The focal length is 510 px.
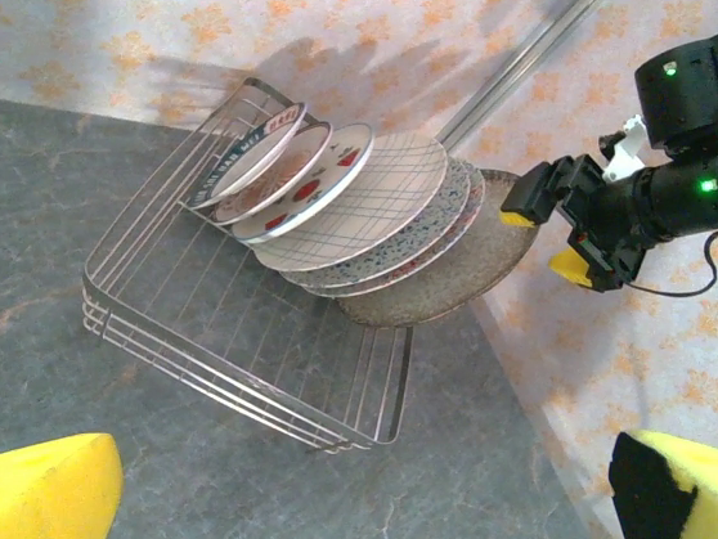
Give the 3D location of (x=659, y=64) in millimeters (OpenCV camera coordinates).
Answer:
(210, -143, 351)

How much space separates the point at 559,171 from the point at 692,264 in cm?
36.4

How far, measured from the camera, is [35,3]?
0.490 metres

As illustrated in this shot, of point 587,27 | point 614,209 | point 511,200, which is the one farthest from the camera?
point 587,27

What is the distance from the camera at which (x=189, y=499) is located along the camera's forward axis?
444mm

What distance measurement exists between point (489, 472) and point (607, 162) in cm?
42.5

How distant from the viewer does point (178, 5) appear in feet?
1.796

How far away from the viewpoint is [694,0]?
2.158ft

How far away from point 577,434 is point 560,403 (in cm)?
5.1

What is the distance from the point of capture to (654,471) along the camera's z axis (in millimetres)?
80

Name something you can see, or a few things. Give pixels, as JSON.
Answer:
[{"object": "dish rack", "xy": [223, 378]}]

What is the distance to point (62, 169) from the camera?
1.813 ft

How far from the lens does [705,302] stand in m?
0.657

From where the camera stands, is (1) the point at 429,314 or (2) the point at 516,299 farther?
(2) the point at 516,299

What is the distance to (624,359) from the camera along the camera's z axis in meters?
0.735

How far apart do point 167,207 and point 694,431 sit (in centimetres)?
74.0

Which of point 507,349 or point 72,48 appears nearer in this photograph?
point 72,48

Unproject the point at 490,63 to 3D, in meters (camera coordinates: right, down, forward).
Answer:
(0.217, -0.338, 0.829)
